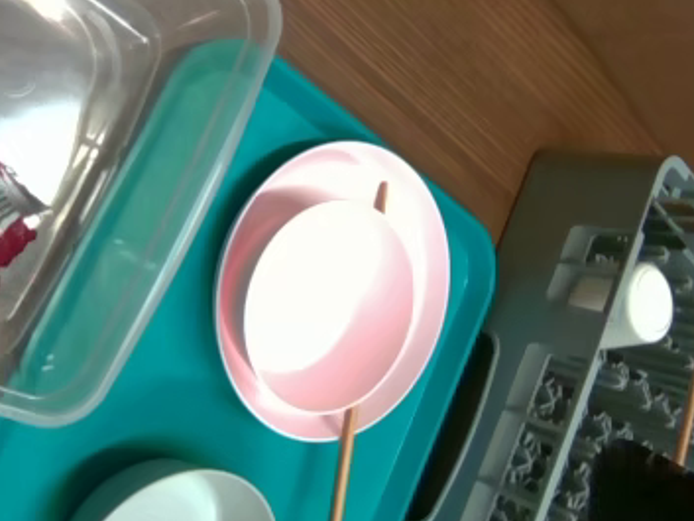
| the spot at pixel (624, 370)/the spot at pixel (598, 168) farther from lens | the spot at pixel (624, 370) |
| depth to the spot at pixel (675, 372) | 66.7 cm |
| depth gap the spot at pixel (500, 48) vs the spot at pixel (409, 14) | 6.7 cm |
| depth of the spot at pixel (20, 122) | 28.1 cm |
